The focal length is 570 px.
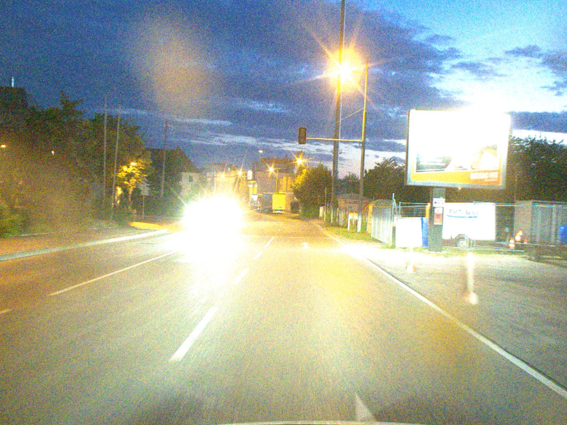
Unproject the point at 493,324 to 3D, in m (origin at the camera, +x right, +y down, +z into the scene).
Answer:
(3.06, 1.57, 8.30)

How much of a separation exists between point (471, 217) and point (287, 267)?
1230 cm

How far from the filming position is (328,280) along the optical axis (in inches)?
507

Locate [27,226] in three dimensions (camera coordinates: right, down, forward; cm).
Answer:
(-1021, 51, 2311)

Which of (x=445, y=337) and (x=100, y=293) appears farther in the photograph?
(x=100, y=293)

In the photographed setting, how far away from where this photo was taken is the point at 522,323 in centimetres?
843

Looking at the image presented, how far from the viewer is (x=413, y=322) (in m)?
8.14

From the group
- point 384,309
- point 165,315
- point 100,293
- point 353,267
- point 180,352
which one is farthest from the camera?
point 353,267

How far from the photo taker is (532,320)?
8.81 m

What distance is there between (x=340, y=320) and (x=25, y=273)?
830 cm

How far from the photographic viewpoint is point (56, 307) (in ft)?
29.1

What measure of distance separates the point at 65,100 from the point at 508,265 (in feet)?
69.6

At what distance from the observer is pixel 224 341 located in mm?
6744

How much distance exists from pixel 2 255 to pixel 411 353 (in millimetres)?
13013

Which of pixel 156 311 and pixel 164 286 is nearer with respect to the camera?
pixel 156 311

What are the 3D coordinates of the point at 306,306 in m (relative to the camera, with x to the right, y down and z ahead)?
(0.36, 1.46, 9.25)

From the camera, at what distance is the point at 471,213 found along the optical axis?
24.9m

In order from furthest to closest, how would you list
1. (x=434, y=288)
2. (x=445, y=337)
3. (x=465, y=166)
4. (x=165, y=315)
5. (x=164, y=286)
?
(x=465, y=166) → (x=434, y=288) → (x=164, y=286) → (x=165, y=315) → (x=445, y=337)

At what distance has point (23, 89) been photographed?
214ft

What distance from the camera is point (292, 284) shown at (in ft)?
40.4

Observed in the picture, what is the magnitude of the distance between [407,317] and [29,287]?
7.07m

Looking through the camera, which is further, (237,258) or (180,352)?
(237,258)

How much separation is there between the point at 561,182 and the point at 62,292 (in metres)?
34.5
